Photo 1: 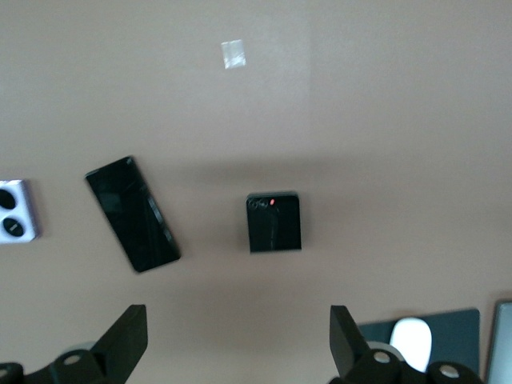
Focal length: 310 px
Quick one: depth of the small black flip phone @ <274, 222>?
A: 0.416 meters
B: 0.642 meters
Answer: A: 0.416 meters
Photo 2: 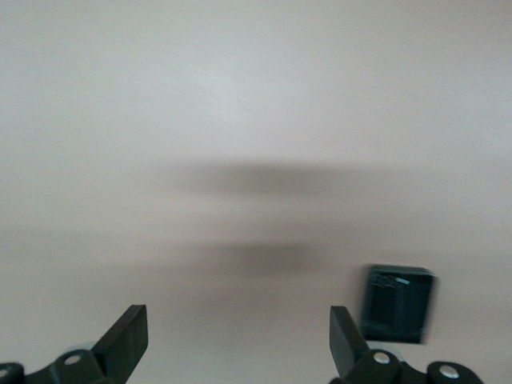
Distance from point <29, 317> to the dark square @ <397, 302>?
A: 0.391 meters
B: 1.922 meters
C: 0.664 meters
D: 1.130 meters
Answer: A: 0.391 meters
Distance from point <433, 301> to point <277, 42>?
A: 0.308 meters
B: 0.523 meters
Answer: A: 0.308 meters
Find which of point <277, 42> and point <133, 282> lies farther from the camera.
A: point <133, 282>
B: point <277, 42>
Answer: A: point <133, 282>
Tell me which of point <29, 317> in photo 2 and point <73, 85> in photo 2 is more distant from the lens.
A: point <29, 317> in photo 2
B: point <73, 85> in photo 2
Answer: A: point <29, 317> in photo 2
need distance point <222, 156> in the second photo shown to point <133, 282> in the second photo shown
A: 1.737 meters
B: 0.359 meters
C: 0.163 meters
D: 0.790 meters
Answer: C: 0.163 meters
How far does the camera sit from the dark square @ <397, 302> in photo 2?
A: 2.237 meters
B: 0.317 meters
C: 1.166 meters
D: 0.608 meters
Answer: B: 0.317 meters
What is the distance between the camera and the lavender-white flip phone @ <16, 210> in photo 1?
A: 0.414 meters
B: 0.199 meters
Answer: A: 0.414 meters
